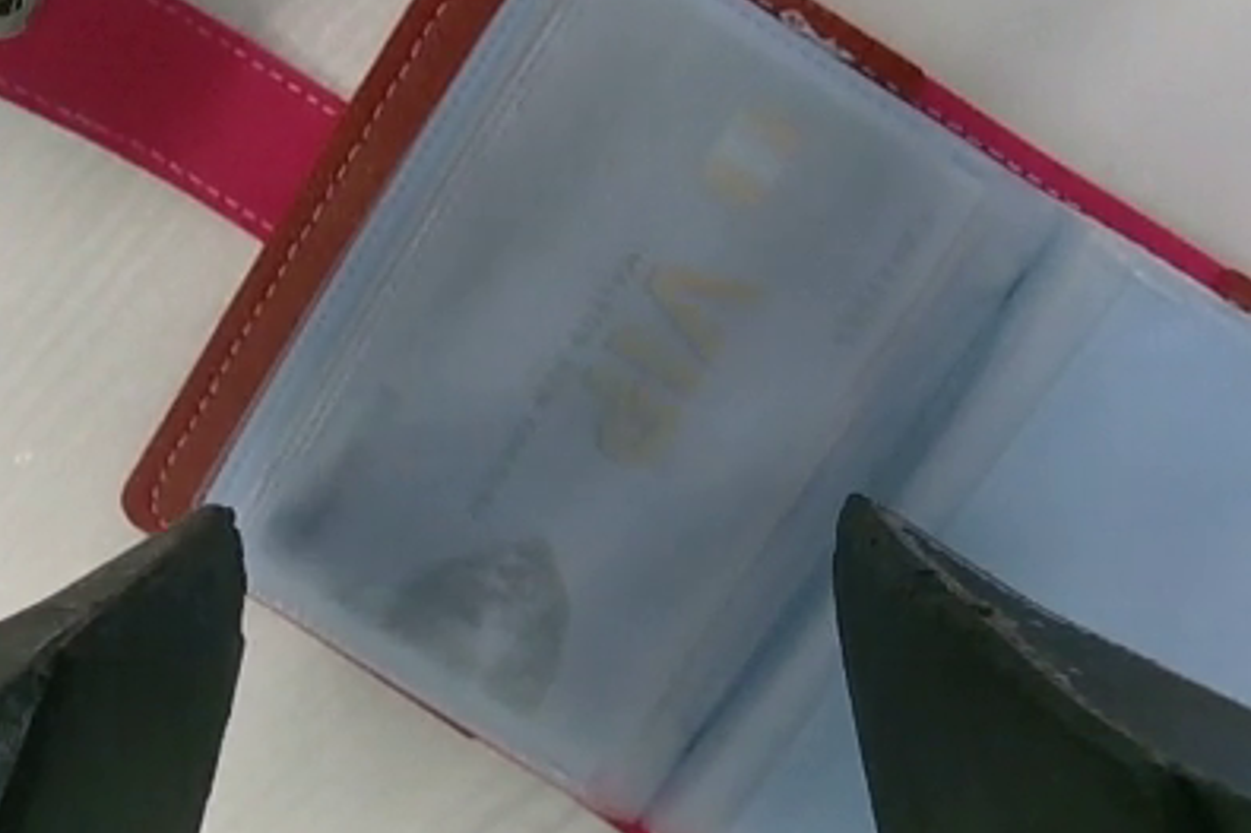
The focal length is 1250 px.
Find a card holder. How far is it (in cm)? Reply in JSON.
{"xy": [641, 273], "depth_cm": 15.2}
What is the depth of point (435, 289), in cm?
15.4
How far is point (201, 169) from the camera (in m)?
0.160
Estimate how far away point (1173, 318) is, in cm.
14.7
